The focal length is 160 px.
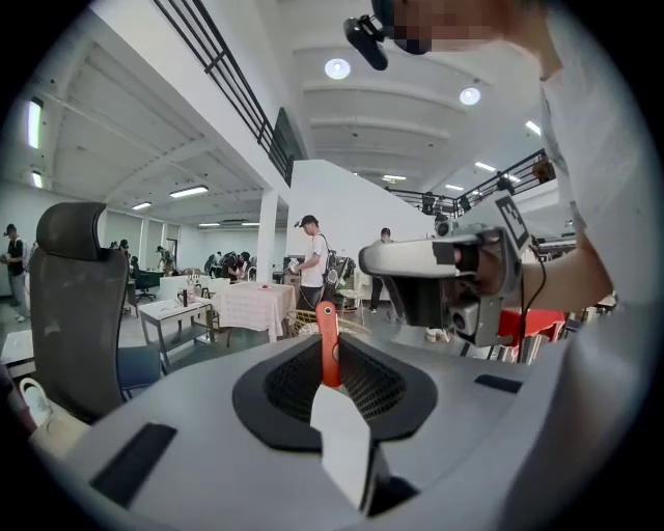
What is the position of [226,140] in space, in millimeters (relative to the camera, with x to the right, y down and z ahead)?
(-1177, -1376, 1316)

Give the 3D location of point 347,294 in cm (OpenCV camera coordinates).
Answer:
(26.4, 51.9, 242.6)

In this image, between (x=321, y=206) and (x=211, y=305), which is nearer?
(x=211, y=305)

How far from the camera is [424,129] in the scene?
13.137ft

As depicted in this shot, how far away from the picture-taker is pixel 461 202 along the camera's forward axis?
16.254 feet

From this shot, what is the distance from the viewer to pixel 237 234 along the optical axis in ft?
17.470

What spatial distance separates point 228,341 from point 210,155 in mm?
2640

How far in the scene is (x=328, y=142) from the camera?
5.295m

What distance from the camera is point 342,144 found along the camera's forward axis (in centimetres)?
539.3

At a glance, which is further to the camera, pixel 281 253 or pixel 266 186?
pixel 281 253

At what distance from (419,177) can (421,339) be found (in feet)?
27.751

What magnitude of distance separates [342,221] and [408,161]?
5497mm

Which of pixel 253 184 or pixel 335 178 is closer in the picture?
pixel 253 184

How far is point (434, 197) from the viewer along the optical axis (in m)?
5.267

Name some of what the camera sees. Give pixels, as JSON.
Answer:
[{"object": "knife", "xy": [329, 347]}]

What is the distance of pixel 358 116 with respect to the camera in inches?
155.55

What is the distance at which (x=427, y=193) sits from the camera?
5.241m

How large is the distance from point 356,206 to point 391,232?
1046 millimetres
